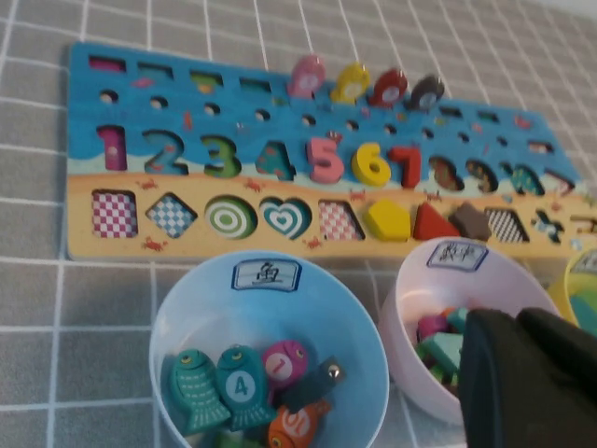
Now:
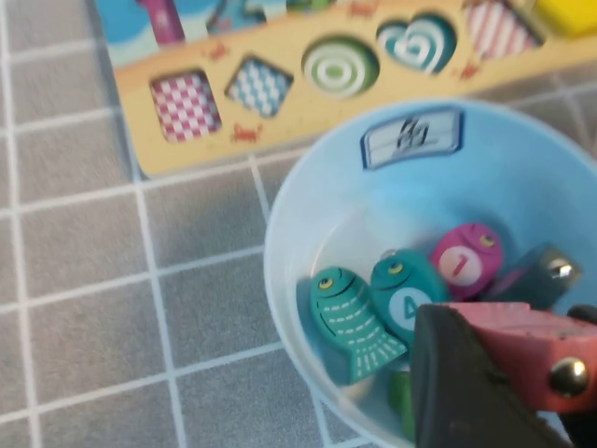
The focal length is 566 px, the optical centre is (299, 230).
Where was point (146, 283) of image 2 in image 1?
[49, 334]
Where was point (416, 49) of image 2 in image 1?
[283, 220]
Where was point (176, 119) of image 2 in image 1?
[104, 221]
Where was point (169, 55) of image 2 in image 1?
[112, 177]
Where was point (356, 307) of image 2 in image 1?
[203, 380]
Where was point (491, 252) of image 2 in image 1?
[300, 362]
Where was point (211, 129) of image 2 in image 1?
[128, 235]
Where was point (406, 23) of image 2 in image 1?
[280, 202]
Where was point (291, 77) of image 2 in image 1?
[196, 214]
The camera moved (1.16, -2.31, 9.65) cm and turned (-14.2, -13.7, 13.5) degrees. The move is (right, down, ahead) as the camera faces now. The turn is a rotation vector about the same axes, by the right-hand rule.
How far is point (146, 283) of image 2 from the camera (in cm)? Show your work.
In image 1: (49, 334)
Lens distortion: small
Corrected for the turn = (49, 334) rotated by (14.2, 13.7, -13.5) degrees = (213, 226)
Shift in x = 213 - 146 = 67 px
Pixels from centre = 213 - 299 = -86 px
Depth = (focal length × move right - pixels from centre × move ahead) / shift = (566 × 1.16 - (-86) × 9.65) / 67 = (656.56 - (-829.9)) / 67 = 1486.46 / 67 = 22.2 cm
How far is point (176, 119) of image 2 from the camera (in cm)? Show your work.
In image 1: (104, 221)
Lens distortion: small
Corrected for the turn = (104, 221) rotated by (14.2, 13.7, -13.5) degrees = (230, 112)
Shift in x = 230 - 176 = 54 px
Pixels from centre = 230 - 299 = -69 px
Depth = (focal length × move right - pixels from centre × move ahead) / shift = (566 × 1.16 - (-69) × 9.65) / 54 = (656.56 - (-665.85)) / 54 = 1322.41 / 54 = 24.5 cm
